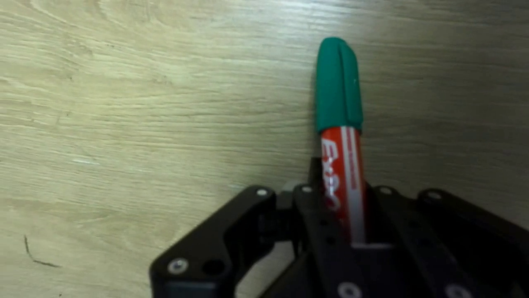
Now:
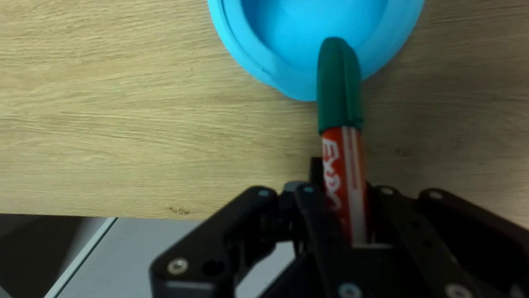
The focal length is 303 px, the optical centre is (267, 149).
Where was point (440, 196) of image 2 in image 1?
on the gripper
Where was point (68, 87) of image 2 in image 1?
out of view
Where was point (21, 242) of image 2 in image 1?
out of view
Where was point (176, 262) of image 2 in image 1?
on the gripper
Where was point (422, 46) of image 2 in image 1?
out of view
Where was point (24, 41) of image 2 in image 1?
out of view
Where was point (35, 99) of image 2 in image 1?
out of view
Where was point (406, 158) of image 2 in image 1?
out of view
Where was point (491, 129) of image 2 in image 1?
out of view
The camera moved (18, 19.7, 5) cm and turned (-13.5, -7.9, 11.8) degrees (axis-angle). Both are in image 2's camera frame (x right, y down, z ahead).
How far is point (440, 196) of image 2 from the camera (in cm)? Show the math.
Same point in image 1: it moves with the camera, so can't triangulate
Depth by eye ≈ 12.1 cm
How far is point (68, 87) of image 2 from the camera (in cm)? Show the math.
Same point in image 1: out of view, so can't triangulate
Depth by eye ≈ 29.0 cm
